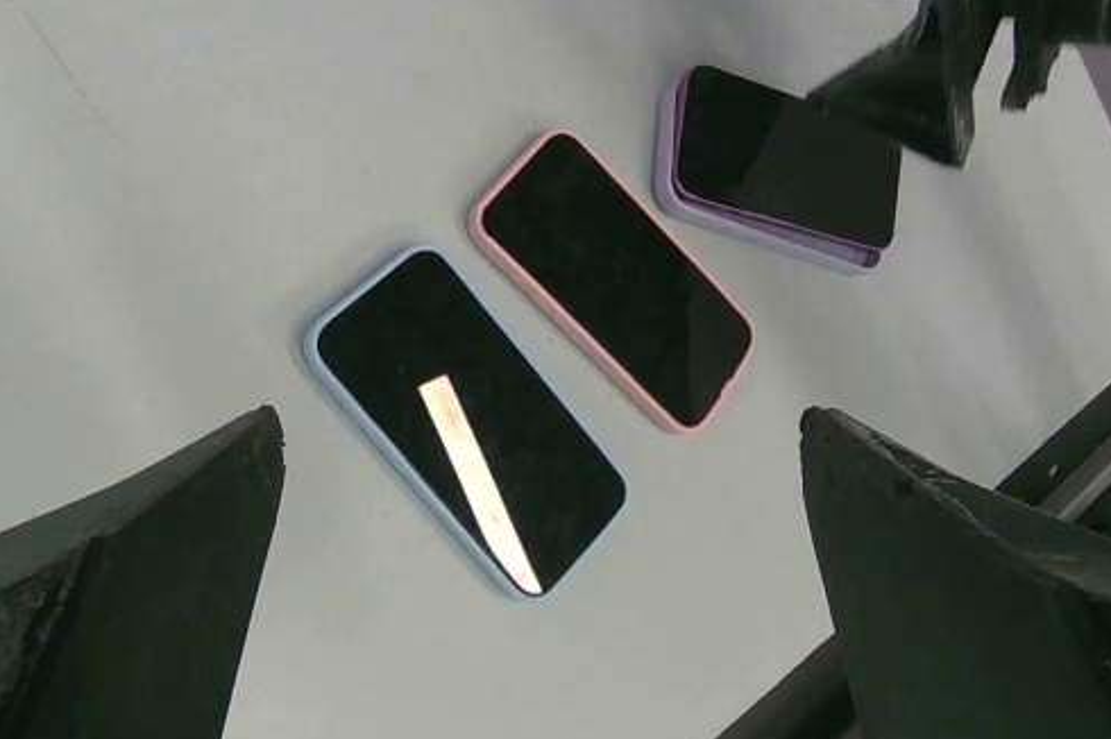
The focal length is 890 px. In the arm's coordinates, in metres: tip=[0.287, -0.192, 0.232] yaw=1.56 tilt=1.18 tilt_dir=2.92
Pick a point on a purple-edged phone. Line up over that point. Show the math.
Purple-edged phone: pixel (749, 166)
Where the gripper would land: (290, 499)
Error right in the picture ≈ 0.224 m
Error up in the picture ≈ 0.177 m
Picture right, in the arm's axes = (cos(yaw), sin(yaw)) = (cos(1.56), sin(1.56)) = (0.011, 1.000)
Picture up, in the arm's axes = (-sin(yaw), cos(yaw)) = (-1.000, 0.011)
Move = error right × picture right + error up × picture up = 0.224 × (0.011, 1.000) + 0.177 × (-1.000, 0.011) = (-0.175, 0.226) m
Goal = tip + move = (0.287, -0.192) + (-0.175, 0.226) = (0.112, 0.034) m
Distance to move = √((-0.175)² + 0.226²) = 0.286 m
Lined up before moving (within 0.02 m)? 0.286 ≥ 0.02, so no
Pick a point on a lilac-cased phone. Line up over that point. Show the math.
Lilac-cased phone: pixel (844, 257)
Where the gripper would land: (290, 499)
Error right in the picture ≈ 0.294 m
Error up in the picture ≈ 0.139 m
Picture right, in the arm's axes = (cos(yaw), sin(yaw)) = (cos(1.56), sin(1.56)) = (0.011, 1.000)
Picture up, in the arm's axes = (-sin(yaw), cos(yaw)) = (-1.000, 0.011)
Move = error right × picture right + error up × picture up = 0.294 × (0.011, 1.000) + 0.139 × (-1.000, 0.011) = (-0.136, 0.296) m
Goal = tip + move = (0.287, -0.192) + (-0.136, 0.296) = (0.151, 0.104) m
Distance to move = √((-0.136)² + 0.296²) = 0.326 m
Lined up before moving (within 0.02 m)? 0.326 ≥ 0.02, so no
